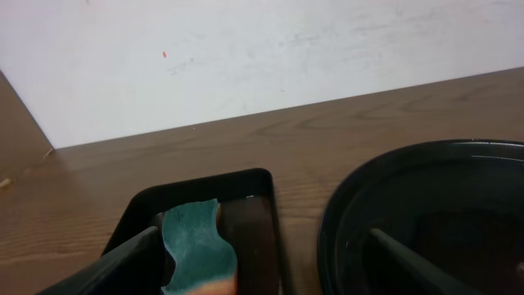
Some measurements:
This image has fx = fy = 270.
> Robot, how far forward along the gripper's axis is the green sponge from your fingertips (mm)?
121 mm
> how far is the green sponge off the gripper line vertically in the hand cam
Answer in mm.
Down: 140 mm
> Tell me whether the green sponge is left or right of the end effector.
Left
